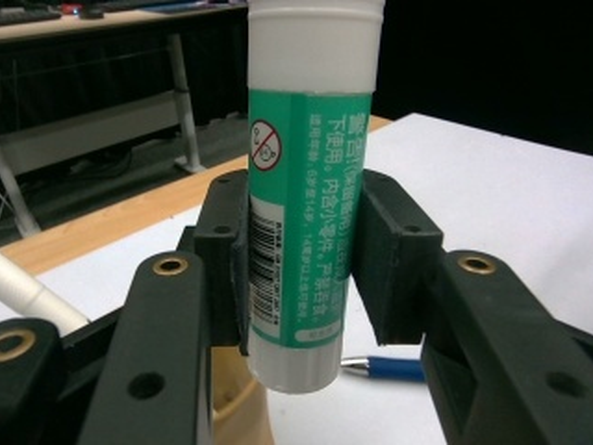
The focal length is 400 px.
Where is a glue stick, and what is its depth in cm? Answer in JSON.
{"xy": [312, 36], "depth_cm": 6.7}
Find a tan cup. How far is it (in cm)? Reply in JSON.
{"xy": [241, 421], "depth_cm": 13.6}
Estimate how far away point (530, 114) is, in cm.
79.2
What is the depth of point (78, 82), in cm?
173.9
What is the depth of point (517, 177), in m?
0.408
